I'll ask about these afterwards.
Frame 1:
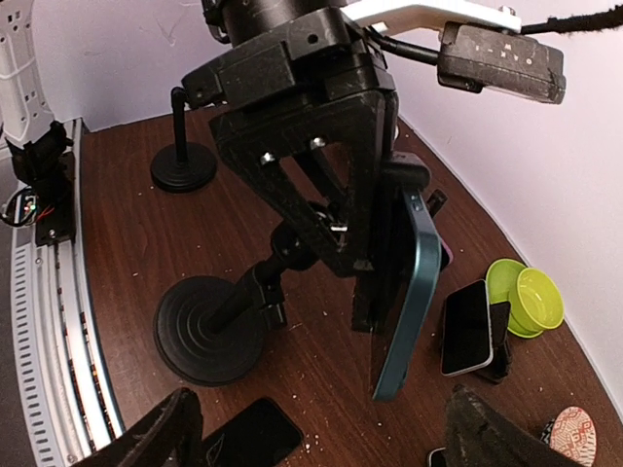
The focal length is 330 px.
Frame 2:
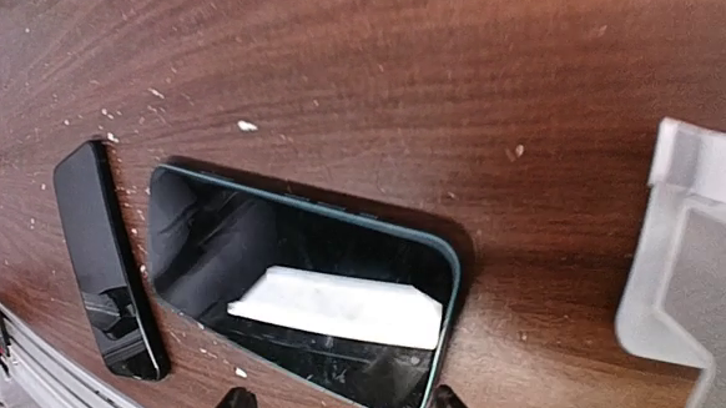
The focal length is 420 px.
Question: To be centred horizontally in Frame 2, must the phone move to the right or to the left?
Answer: right

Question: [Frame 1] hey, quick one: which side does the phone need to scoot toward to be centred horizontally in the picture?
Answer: left

